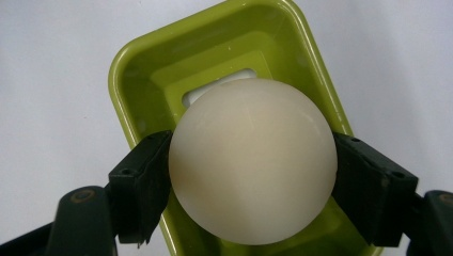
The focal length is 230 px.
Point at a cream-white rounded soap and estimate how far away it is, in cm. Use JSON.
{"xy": [252, 160], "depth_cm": 6.9}
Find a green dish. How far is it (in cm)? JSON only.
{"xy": [247, 34], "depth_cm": 11.8}
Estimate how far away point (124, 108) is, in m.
0.103
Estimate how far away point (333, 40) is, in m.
0.134
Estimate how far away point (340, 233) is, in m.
0.111
